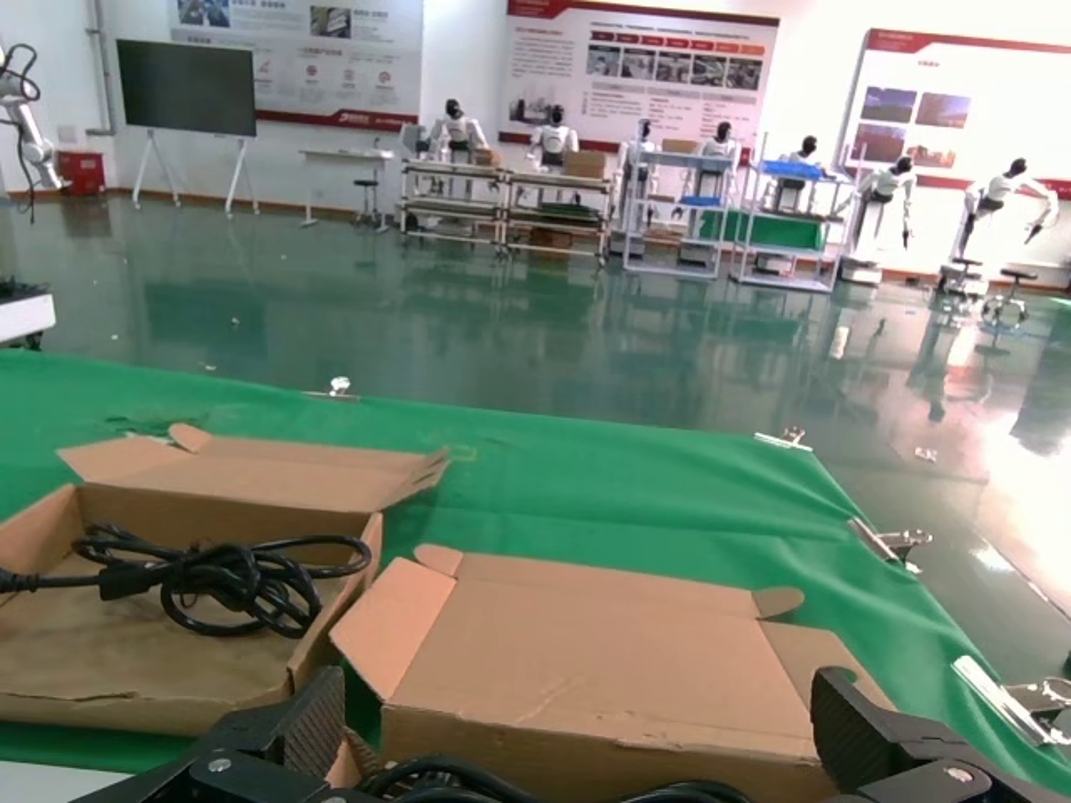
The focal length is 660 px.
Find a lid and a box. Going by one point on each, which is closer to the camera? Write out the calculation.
Lid: pixel (261, 472), depth ≈ 61.0 cm
Box: pixel (593, 685), depth ≈ 36.6 cm
Compare the depths: 36.6 < 61.0
Answer: box
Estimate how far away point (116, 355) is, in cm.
301.4
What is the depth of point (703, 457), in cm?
77.5
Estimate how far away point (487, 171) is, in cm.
545.1
